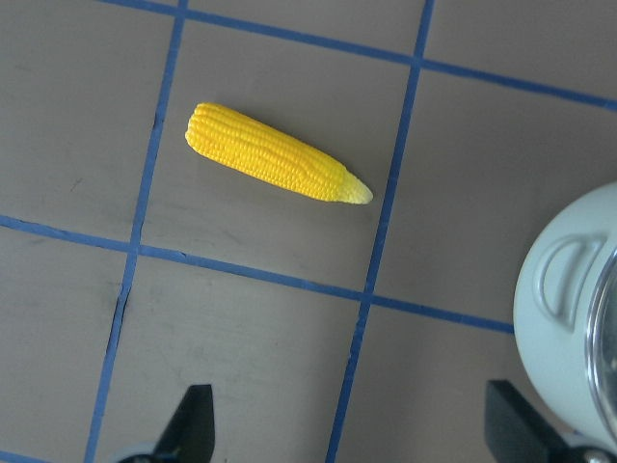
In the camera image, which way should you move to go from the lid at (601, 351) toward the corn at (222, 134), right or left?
Left
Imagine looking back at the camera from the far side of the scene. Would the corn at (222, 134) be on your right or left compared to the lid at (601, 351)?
Right
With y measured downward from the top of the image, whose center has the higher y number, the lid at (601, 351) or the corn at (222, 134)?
The lid
